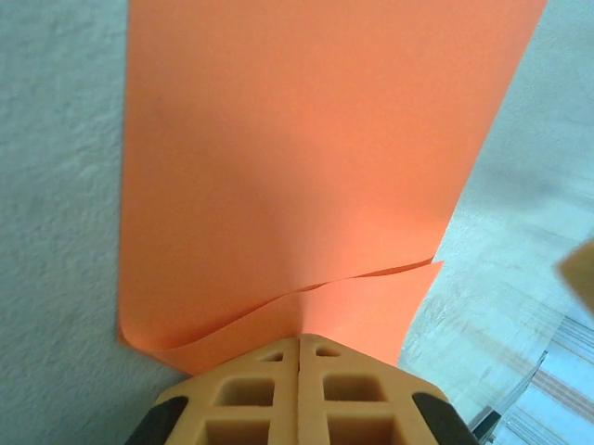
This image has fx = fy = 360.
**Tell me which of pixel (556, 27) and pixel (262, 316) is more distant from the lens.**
pixel (556, 27)

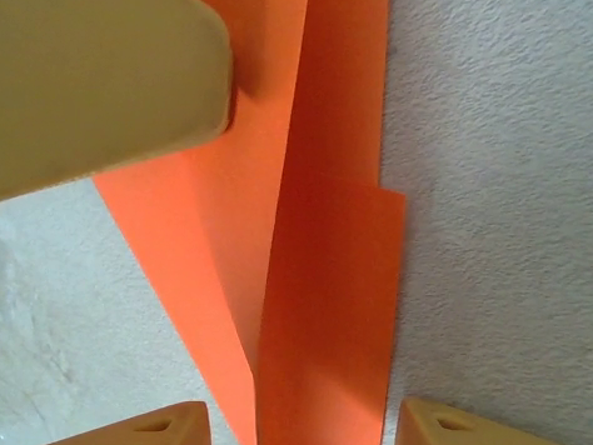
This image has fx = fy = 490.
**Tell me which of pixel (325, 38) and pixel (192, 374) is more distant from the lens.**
pixel (192, 374)

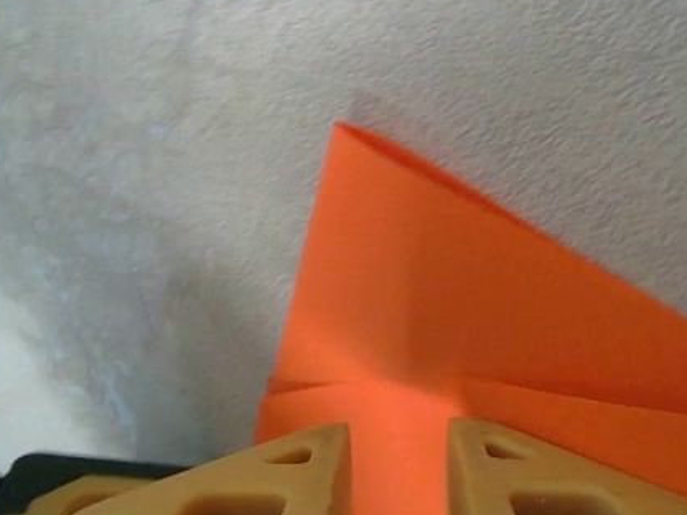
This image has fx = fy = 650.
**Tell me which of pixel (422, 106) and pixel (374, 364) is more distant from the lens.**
pixel (374, 364)

